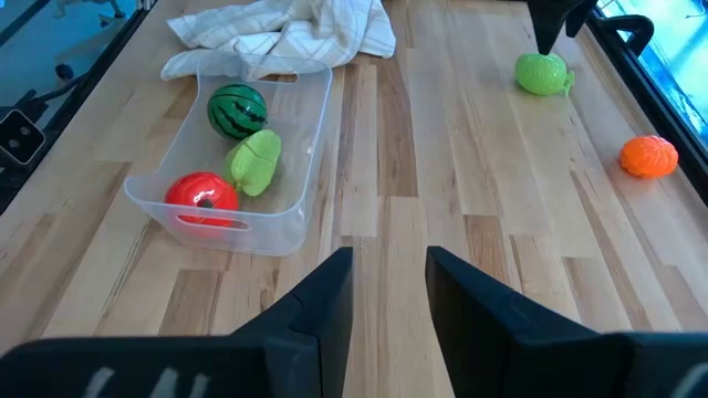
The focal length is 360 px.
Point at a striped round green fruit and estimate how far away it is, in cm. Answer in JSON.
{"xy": [544, 77], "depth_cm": 46.1}
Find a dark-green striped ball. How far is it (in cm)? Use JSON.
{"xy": [237, 110], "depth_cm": 36.1}
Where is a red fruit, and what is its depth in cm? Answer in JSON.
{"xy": [200, 189], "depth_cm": 30.0}
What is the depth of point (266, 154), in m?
0.346
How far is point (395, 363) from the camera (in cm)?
28.2
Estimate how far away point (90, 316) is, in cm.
28.7
